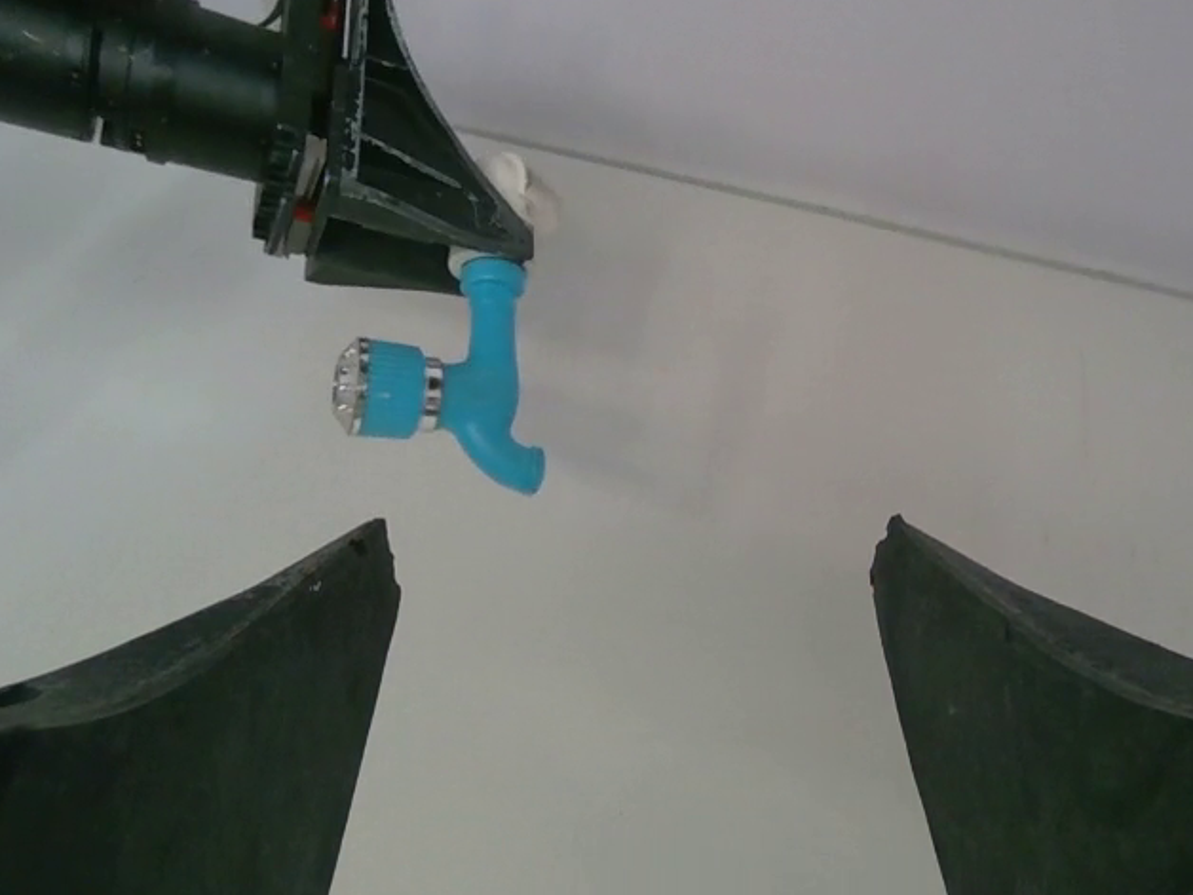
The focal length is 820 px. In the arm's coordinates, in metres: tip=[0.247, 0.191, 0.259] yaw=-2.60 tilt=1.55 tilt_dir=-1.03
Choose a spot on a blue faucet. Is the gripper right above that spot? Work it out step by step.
Blue faucet: pixel (405, 394)
Going straight down, the gripper lands at: (600, 849)
Error right in the picture ≈ -0.078 m
Error up in the picture ≈ 0.118 m
Picture right, in the arm's axes = (cos(yaw), sin(yaw)) = (cos(-2.60), sin(-2.60)) = (-0.857, -0.516)
Picture up, in the arm's axes = (-sin(yaw), cos(yaw)) = (0.516, -0.857)
Move = error right × picture right + error up × picture up = -0.078 × (-0.857, -0.516) + 0.118 × (0.516, -0.857) = (0.128, -0.061) m
Target = tip + move = (0.247, 0.191) + (0.128, -0.061) = (0.375, 0.130) m
Distance to move = √(0.128² + (-0.061)²) = 0.142 m
Lined up (within 0.02 m)? 0.142 ≥ 0.02, so no
